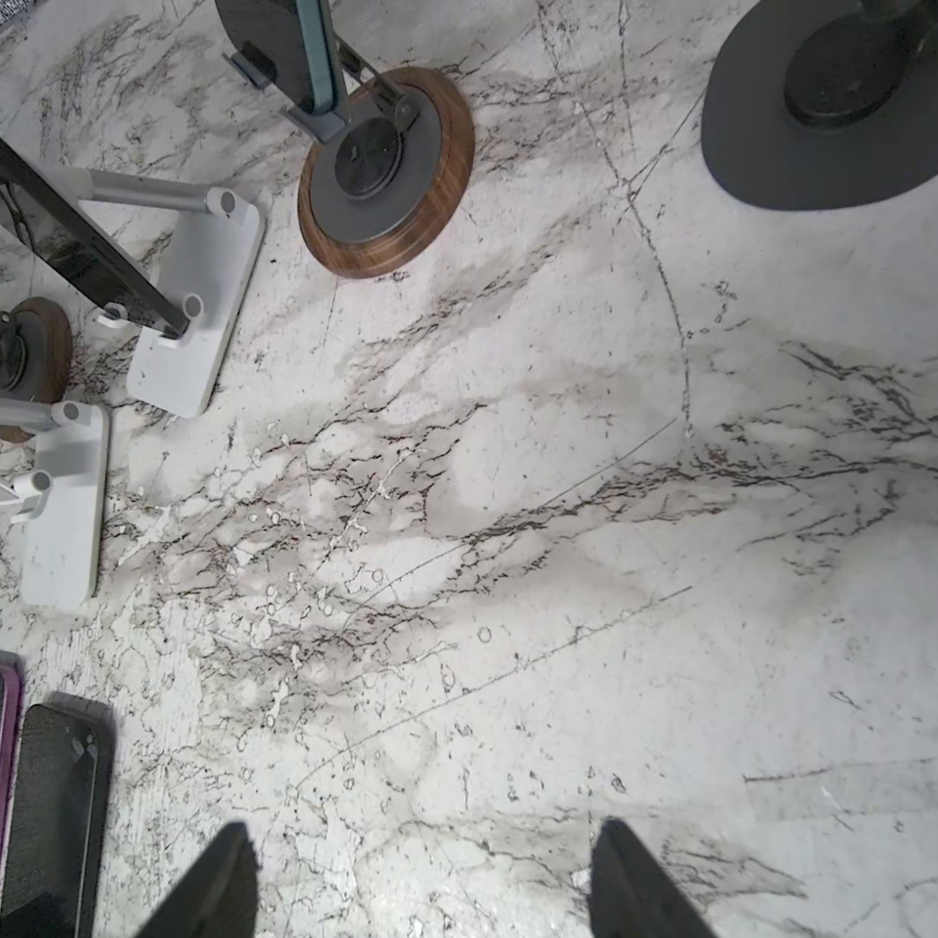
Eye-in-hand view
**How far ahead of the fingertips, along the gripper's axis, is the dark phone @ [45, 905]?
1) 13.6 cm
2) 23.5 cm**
1

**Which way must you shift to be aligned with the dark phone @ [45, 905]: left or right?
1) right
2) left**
2

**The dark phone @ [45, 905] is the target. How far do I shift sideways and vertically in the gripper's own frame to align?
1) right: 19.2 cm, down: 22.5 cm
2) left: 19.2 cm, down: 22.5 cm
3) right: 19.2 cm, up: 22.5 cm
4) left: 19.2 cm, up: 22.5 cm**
2

